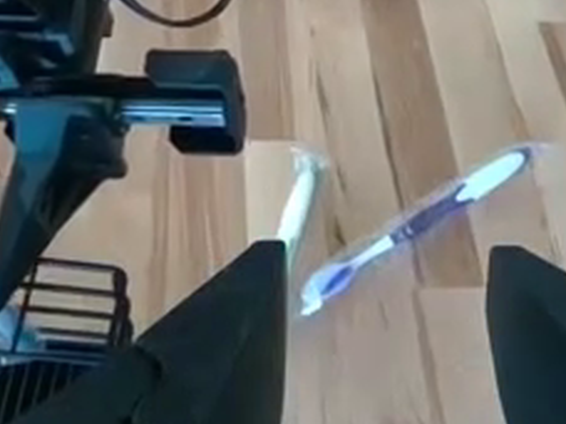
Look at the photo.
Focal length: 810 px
Prompt: closer to camera: the spot at (269,291) or the spot at (413,231)?
Response: The spot at (269,291).

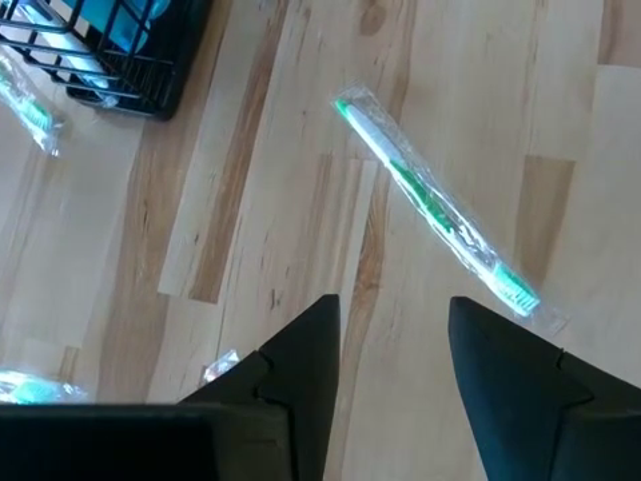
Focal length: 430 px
Prompt: closer to camera: the spot at (110,299) or the spot at (421,426)?
Response: The spot at (421,426).

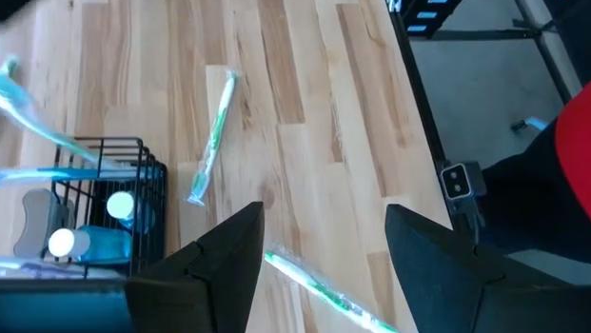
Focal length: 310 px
Prompt: closer to camera: the spot at (322,246) or the spot at (439,120)?
Response: The spot at (322,246).

